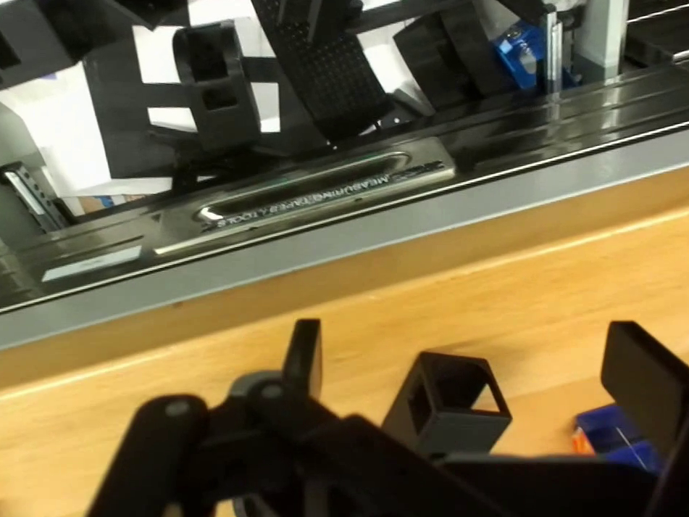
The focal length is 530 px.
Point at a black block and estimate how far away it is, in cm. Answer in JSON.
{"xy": [435, 423], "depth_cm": 27.0}
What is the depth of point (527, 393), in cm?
34.3
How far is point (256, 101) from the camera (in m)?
0.440
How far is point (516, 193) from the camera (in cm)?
31.0
